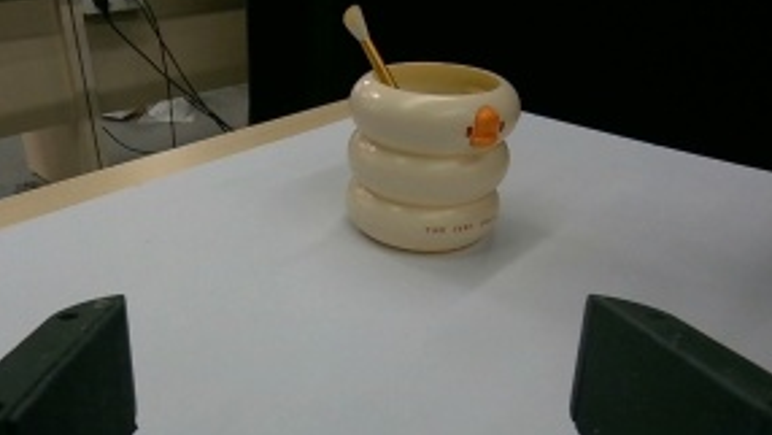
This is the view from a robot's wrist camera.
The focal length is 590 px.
(1) Would the cup make it through a 2 inches-wide passage? (yes/no)
Solution: no
(2) Checking: how far is the cup from my camera right now? Round it. Tell me briefly.
Solution: Roughly 13 inches.
